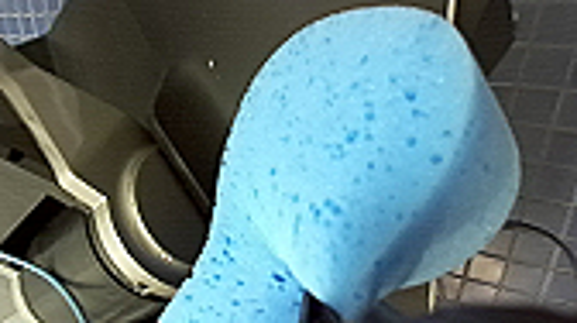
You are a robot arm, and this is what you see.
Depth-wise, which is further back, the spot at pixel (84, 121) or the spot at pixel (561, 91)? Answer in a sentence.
The spot at pixel (561, 91) lies farther out.

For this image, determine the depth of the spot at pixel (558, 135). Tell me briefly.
Depth: 40.1 cm.

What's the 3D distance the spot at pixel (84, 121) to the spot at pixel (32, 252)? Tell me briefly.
approx 12.1 cm

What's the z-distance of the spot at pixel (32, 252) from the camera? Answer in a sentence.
The depth is 23.7 cm.

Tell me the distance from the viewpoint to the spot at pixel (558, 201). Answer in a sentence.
I'd estimate 41.9 cm.

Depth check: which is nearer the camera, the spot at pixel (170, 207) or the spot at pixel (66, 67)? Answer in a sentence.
I'd say the spot at pixel (170, 207).

